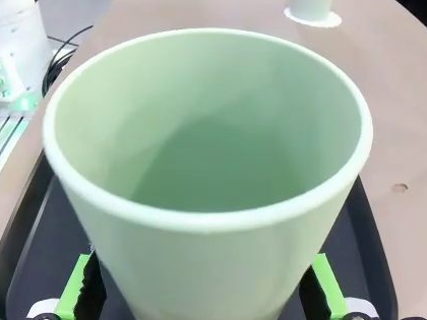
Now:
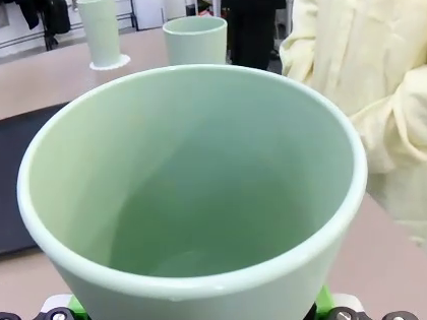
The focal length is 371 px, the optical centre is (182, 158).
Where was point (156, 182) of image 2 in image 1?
moved
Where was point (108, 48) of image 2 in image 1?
out of view
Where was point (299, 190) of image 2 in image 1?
moved
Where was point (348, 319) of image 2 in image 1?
on the gripper
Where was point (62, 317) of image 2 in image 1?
on the gripper
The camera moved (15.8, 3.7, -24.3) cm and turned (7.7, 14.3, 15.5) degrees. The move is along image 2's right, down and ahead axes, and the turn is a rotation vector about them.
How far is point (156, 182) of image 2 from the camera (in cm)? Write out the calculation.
Same point in image 1: it moved, so can't triangulate
Depth by eye: about 13.0 cm
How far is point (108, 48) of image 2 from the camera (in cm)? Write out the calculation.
Same point in image 1: out of view, so can't triangulate
Depth by eye: about 74.9 cm
